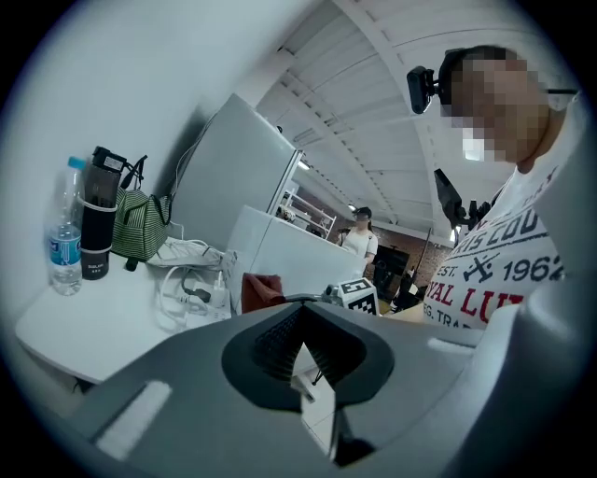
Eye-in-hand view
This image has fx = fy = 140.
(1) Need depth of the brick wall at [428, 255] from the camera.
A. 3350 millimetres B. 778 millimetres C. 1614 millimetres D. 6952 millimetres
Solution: A
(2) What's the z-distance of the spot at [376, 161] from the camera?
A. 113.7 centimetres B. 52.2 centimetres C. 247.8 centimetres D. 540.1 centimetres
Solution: C
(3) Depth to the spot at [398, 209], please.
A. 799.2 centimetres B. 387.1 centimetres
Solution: B
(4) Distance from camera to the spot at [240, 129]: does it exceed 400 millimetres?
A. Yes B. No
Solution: A
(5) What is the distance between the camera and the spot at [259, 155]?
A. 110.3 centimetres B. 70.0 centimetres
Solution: B
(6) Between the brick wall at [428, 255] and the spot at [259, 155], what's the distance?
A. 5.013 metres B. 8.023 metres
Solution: A
